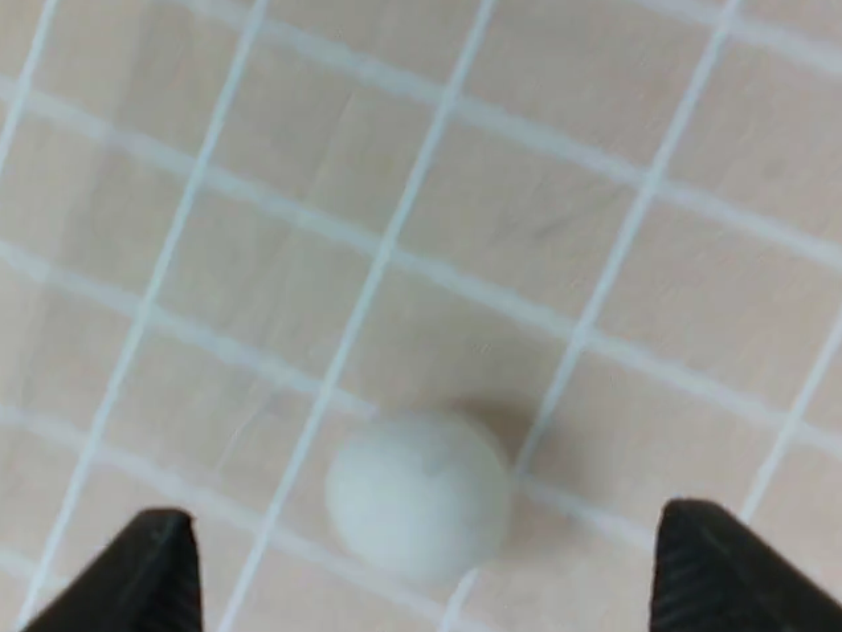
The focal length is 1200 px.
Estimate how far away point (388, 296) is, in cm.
27.4
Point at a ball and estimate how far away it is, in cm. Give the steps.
Pixel: (416, 482)
Opposite edges: (326, 498), (511, 498)
Size in pixels = 511 - 326 = 185 px
Physical size ≈ 4.0 cm
Distance from the camera = focal length × physical size / size in pixels = 1200 × 4.0 / 185 = 25.9 cm
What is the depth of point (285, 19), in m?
0.270
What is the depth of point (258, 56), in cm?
27.3
